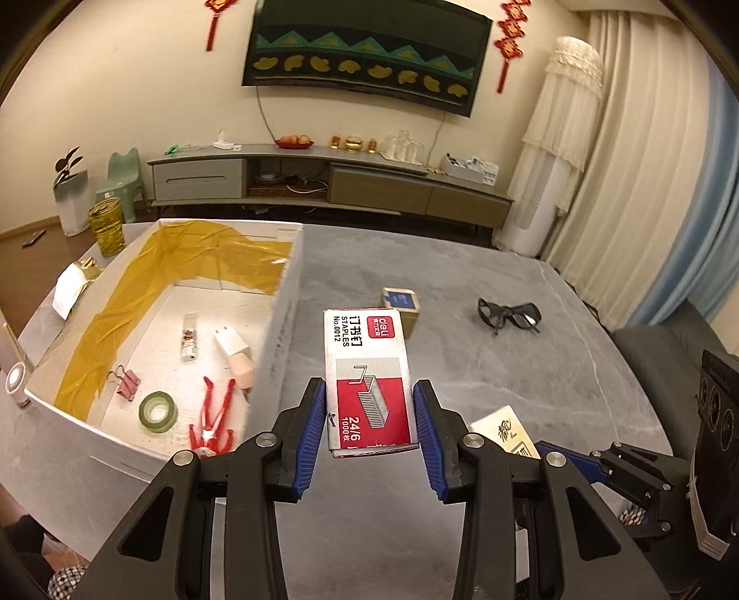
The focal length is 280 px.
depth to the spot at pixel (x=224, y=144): 130.7 cm
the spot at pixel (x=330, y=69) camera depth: 114.1 cm
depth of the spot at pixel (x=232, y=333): 31.1 cm
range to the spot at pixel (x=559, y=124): 116.1 cm
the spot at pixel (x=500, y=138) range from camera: 160.1 cm
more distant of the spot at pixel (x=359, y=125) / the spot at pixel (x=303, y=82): The spot at pixel (x=359, y=125)
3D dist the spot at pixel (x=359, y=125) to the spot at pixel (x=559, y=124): 127.7 cm
